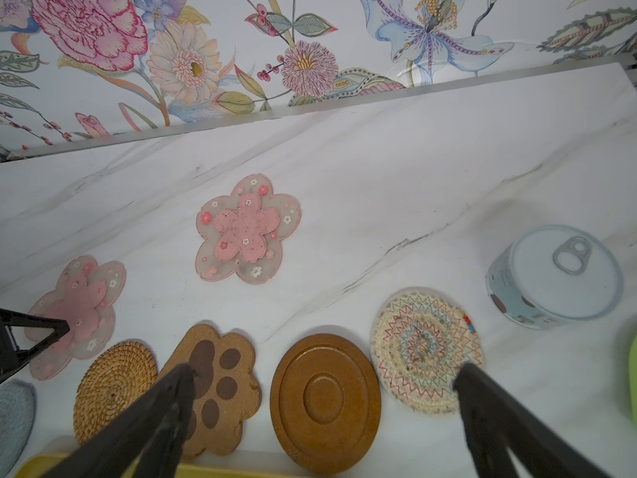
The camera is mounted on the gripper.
> I want to know how far point <348, 181> is from the camera.
35.6 centimetres
> By how much does the camera's distance to point <426, 21> exceed its distance to point <519, 304>?
12.1 centimetres
> How far off is point <348, 181> from point <544, 198>?
22.1 centimetres
> Estimate depth: point <268, 227>.
35.5 centimetres
> What's the z-distance of point <544, 198> from the camera?
29.1 centimetres
> From where this photo was taken, how far away is point <252, 263>?
34.3 centimetres
